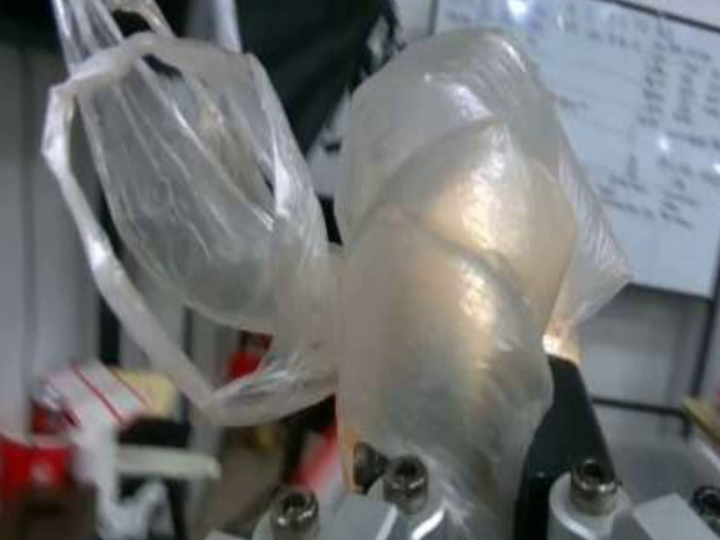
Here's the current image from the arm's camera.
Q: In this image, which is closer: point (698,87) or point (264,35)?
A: Point (264,35)
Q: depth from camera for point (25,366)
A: About 97.4 cm
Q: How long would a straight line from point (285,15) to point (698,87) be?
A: About 194.3 cm
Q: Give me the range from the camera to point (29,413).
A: About 99.8 cm
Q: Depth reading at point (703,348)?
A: About 242.2 cm
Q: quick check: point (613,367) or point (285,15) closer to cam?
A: Point (285,15)
